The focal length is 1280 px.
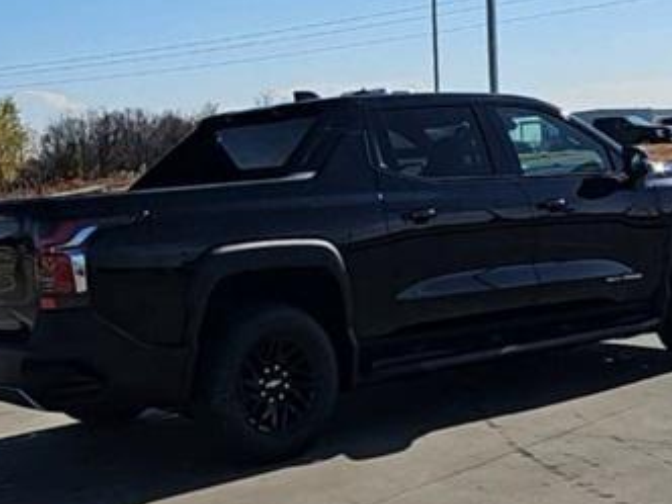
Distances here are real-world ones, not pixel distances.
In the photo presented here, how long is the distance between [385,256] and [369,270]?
137mm

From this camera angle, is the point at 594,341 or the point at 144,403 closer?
the point at 144,403

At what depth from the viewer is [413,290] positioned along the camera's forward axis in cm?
712

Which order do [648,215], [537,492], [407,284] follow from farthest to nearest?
1. [648,215]
2. [407,284]
3. [537,492]

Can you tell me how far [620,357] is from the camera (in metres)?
9.25

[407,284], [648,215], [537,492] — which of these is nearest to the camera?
[537,492]

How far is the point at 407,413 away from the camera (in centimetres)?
774

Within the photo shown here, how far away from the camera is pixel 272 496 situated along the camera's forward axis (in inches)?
234

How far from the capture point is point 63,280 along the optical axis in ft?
19.3

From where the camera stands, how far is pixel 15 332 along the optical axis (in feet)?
20.0

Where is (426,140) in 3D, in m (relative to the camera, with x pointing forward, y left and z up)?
(7.48, -0.52, 0.65)

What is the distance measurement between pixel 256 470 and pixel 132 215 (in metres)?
1.45

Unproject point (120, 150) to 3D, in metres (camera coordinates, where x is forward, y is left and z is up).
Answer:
(54.57, 9.16, 4.30)

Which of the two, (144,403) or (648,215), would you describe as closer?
(144,403)

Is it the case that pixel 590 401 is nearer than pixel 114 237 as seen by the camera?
No

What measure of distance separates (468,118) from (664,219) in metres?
1.69

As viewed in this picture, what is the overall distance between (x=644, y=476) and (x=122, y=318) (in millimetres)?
2547

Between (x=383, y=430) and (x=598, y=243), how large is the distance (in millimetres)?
1925

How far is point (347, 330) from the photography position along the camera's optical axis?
6.86 metres

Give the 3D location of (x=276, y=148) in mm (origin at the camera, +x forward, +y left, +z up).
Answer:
(7475, 347, 600)

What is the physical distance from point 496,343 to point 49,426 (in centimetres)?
285

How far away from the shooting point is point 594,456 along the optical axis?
6388mm

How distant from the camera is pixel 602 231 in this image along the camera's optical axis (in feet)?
26.7
